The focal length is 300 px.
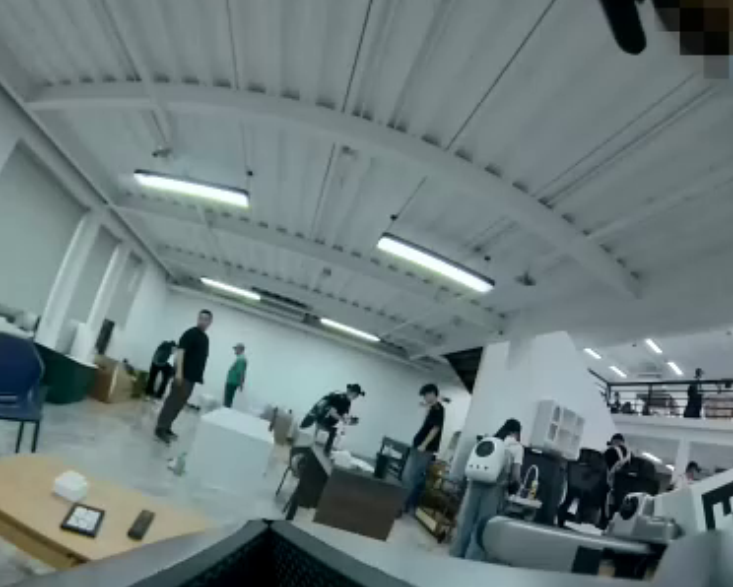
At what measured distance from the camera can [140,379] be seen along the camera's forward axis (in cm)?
407.0

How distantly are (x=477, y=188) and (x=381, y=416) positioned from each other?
4048 millimetres

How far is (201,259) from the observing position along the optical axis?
476.2 centimetres

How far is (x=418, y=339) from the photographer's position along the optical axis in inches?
214.86

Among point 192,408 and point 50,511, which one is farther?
point 192,408

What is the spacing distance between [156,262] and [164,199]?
190.2 cm

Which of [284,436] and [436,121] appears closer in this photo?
[436,121]

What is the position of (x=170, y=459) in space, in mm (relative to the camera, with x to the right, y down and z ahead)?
(-1880, 1615, 2150)

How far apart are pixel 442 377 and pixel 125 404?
5649mm

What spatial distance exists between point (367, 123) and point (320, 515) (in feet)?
8.061

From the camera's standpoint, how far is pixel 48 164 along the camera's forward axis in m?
1.948

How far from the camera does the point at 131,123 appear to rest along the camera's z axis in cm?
207.6

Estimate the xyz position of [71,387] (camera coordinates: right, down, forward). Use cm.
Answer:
(-342.8, 93.9, 223.0)

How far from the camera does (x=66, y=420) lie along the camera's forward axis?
1.777m

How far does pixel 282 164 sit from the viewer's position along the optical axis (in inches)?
102.96

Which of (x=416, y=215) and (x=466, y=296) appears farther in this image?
(x=466, y=296)

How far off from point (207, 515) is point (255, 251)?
369.3 centimetres

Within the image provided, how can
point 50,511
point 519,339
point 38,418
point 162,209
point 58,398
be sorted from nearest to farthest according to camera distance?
point 50,511 → point 38,418 → point 58,398 → point 162,209 → point 519,339

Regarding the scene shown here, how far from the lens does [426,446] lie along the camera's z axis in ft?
11.915

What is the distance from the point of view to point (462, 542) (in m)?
2.172

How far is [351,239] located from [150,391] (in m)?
4.321

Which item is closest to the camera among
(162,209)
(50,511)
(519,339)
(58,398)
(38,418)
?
(50,511)

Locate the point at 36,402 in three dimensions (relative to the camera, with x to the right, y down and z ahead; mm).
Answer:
(-3135, 887, 1553)
